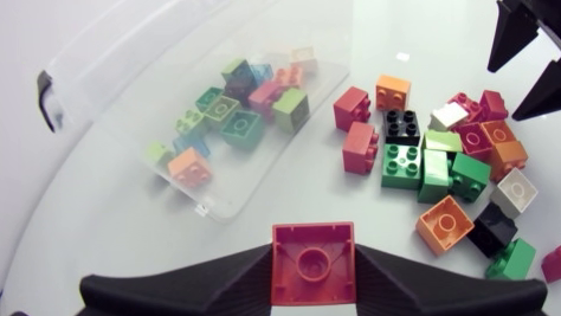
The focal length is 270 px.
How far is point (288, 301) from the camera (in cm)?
9.4
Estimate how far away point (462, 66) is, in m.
0.288
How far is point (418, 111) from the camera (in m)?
0.258
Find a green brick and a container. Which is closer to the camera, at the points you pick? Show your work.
Green brick: at (401, 163), depth ≈ 20.8 cm
Container: at (160, 60), depth ≈ 9.6 cm
Depths: 9.6 < 20.8
Closer to the camera: container
